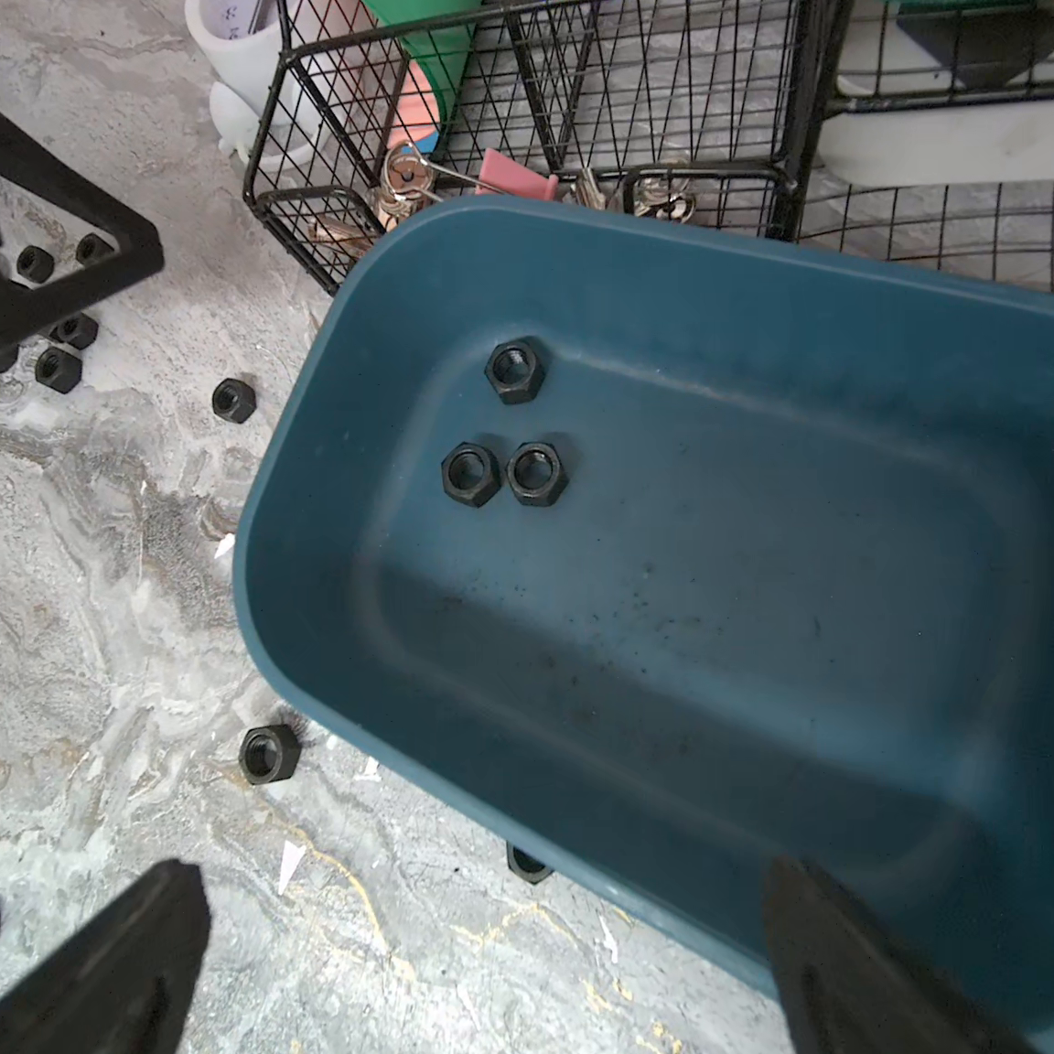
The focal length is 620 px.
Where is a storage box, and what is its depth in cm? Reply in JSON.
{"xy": [788, 618], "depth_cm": 20.8}
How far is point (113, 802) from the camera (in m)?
0.28
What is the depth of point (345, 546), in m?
0.25
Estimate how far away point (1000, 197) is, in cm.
21.0
